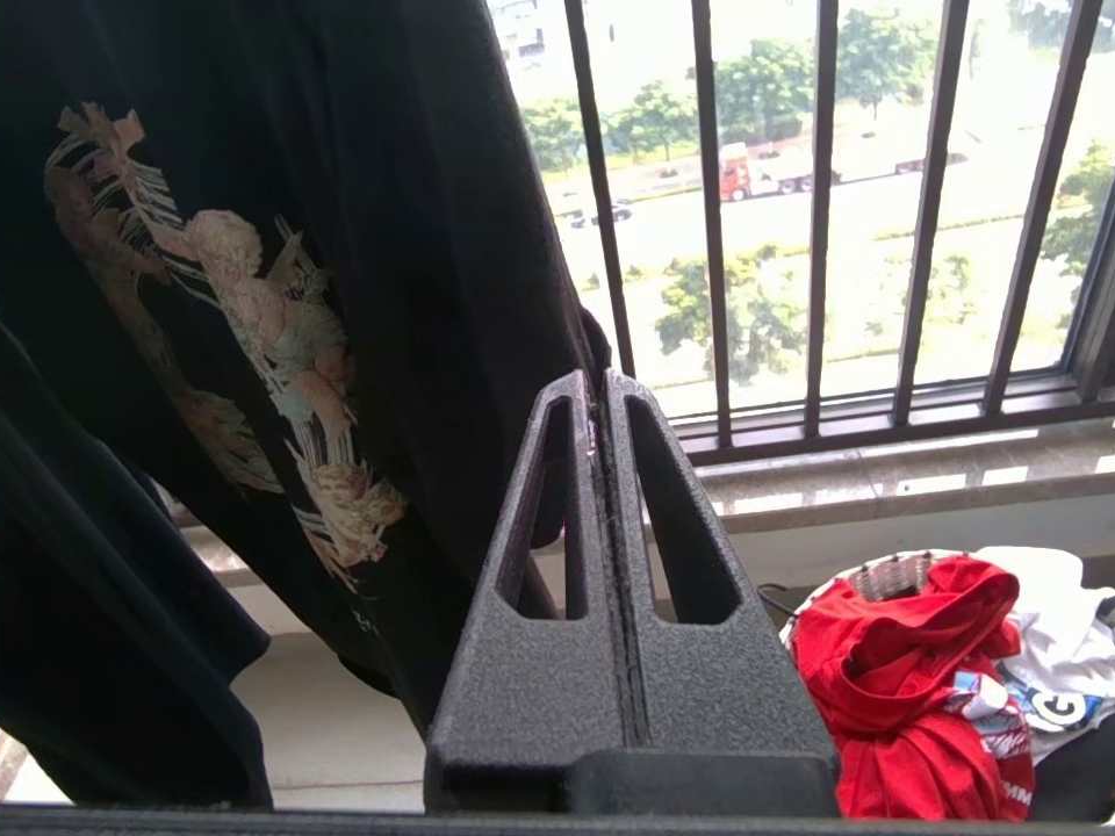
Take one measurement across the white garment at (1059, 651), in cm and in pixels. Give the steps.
Physical span ~ 20.9 cm
Edge pixels: (1038, 548), (1077, 736)
Apparent span = sqrt((1077 - 1038)**2 + (736 - 548)**2) = 192 px
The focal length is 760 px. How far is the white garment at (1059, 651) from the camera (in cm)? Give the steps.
Distance = focal length * physical span / apparent span = 760 * 20.9 / 192 = 82.7 cm
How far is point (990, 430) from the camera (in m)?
1.105
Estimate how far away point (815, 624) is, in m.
0.836
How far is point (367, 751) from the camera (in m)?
1.272
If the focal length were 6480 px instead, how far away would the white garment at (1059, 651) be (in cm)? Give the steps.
Distance = focal length * physical span / apparent span = 6480 * 20.9 / 192 = 705.4 cm
